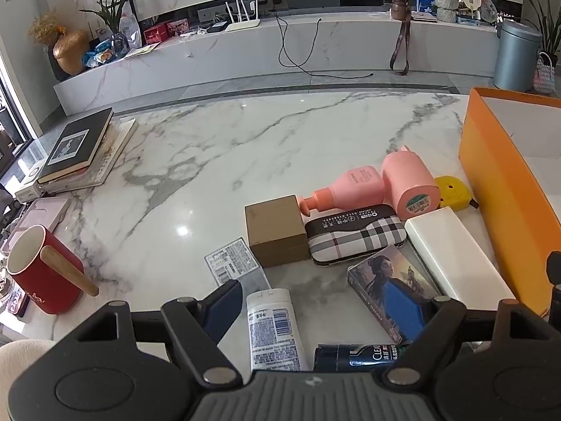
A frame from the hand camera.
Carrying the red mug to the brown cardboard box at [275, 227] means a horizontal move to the right in the frame.
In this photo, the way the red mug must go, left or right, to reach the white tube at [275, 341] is right.
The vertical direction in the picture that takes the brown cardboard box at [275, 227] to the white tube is down.
